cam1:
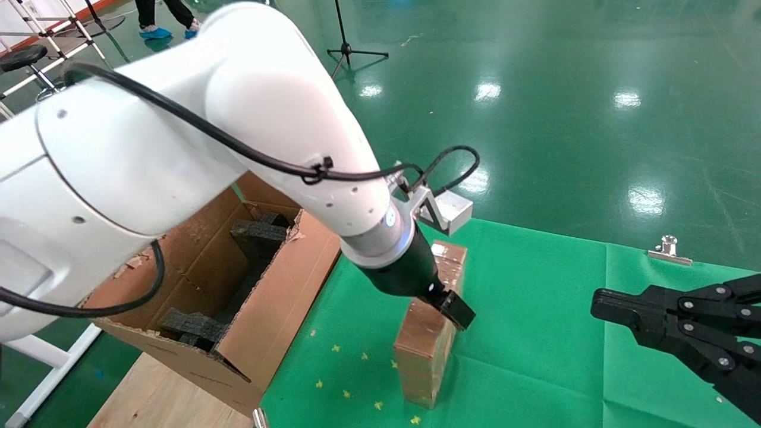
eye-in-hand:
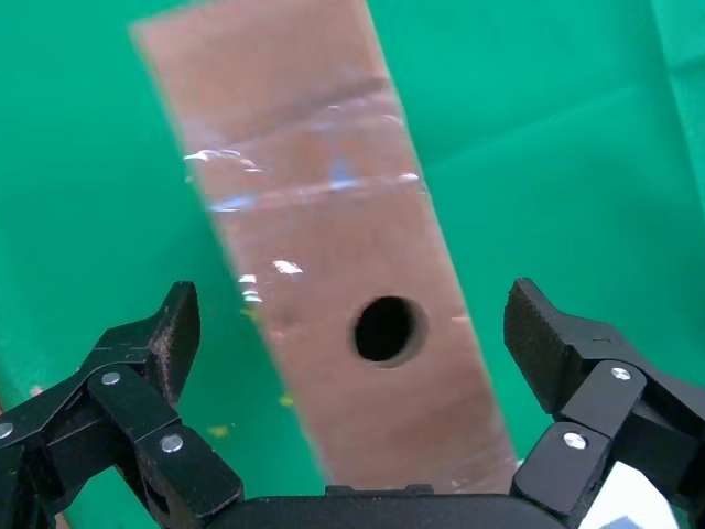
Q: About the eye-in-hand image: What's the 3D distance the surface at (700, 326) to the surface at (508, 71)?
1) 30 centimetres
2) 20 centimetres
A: 1
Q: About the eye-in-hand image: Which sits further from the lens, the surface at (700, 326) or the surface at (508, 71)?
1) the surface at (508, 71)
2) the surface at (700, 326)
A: 2
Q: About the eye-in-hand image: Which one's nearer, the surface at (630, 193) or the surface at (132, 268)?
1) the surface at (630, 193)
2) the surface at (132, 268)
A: 2
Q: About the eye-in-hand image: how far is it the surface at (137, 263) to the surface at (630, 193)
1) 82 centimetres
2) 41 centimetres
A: 2
